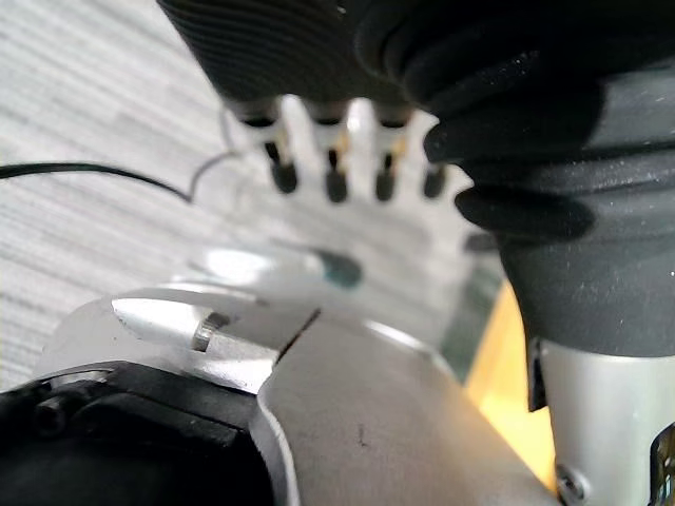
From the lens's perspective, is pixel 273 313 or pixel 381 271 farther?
pixel 381 271

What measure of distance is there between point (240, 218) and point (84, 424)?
439mm

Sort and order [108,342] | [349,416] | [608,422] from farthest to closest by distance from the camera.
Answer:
[108,342] > [349,416] > [608,422]

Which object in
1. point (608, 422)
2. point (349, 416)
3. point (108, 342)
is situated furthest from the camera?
point (108, 342)

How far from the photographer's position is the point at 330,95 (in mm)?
125

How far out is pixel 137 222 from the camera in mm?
465

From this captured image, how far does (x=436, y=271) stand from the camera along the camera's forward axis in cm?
59.7

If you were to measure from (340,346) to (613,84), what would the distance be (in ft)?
0.36

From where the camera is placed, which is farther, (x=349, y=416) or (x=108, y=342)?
(x=108, y=342)

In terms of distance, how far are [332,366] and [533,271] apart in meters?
0.07

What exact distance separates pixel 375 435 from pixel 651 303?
68 millimetres

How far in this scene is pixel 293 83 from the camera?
0.12 meters

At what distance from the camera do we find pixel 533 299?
0.07 m

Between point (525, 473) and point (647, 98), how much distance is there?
102 millimetres

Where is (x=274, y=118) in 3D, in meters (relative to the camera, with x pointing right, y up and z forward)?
(-0.040, 0.076, 0.170)

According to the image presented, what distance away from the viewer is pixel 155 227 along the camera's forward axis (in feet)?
1.55

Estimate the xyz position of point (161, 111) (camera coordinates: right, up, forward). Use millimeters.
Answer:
(-281, 225, 477)

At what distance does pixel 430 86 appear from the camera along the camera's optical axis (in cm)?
7.3

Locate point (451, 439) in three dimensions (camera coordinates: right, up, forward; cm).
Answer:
(3.1, -5.5, 9.8)

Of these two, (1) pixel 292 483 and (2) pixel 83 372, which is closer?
(1) pixel 292 483

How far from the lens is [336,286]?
54.2 cm

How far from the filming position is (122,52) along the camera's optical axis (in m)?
0.46
